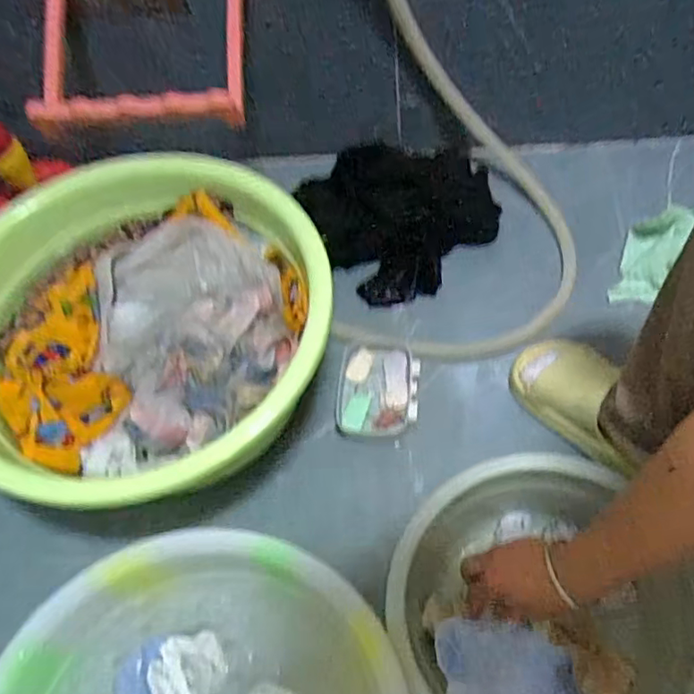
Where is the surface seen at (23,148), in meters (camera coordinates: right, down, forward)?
(-0.437, -0.262, 0.889)

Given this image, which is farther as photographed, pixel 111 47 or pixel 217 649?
pixel 111 47

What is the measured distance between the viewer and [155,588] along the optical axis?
535mm

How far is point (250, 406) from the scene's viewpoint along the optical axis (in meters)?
0.557

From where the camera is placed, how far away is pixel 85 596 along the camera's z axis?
0.521m

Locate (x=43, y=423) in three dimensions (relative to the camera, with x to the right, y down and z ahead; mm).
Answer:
(-298, 81, 599)

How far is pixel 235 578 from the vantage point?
52.5 cm

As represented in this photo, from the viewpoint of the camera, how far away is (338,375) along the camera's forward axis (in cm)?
71.4

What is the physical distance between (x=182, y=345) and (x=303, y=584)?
0.934 feet

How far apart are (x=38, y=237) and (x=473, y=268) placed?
525 millimetres

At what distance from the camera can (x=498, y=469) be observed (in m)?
0.535

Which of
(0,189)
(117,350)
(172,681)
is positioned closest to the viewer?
(172,681)

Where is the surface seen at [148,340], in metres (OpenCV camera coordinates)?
(-0.210, -0.001, 0.651)

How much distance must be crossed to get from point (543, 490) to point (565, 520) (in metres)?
0.047

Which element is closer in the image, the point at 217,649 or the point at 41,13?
the point at 217,649

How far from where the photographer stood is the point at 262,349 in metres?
0.596

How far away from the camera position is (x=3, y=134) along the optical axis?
87.3 centimetres

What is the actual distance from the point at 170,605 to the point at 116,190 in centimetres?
45.6

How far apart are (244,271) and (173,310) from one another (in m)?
0.088

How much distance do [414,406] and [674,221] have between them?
41.6cm

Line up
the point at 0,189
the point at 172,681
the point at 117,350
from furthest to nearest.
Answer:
the point at 0,189 > the point at 117,350 > the point at 172,681

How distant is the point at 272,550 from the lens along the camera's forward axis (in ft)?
1.715

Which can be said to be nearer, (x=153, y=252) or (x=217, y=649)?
(x=217, y=649)
